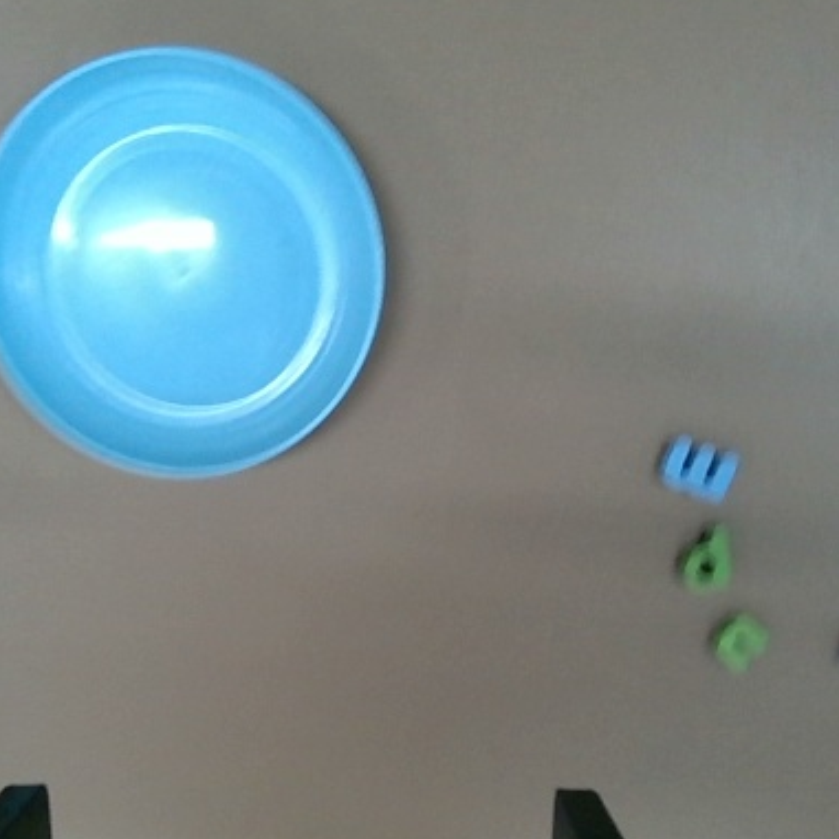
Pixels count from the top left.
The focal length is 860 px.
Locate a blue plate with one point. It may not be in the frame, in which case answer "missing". <175, 256>
